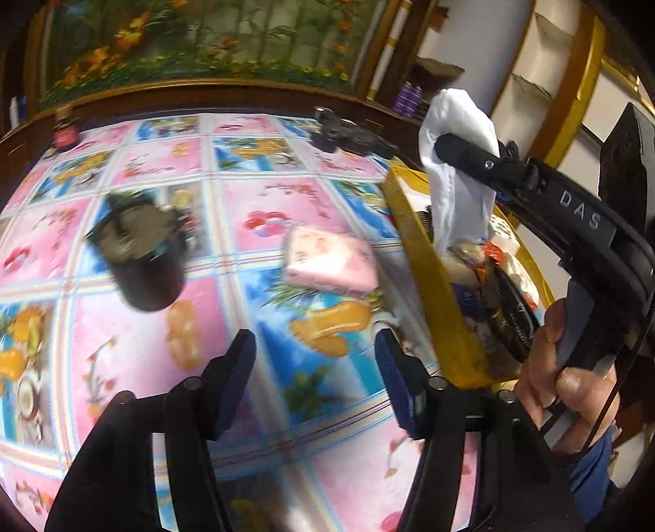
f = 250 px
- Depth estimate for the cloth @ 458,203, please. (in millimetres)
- 126 mm
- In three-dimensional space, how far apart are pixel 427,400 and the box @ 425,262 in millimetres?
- 175 mm
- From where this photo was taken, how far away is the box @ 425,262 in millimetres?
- 222 mm
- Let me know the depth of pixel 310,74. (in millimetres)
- 987 mm
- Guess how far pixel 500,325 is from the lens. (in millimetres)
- 185 mm
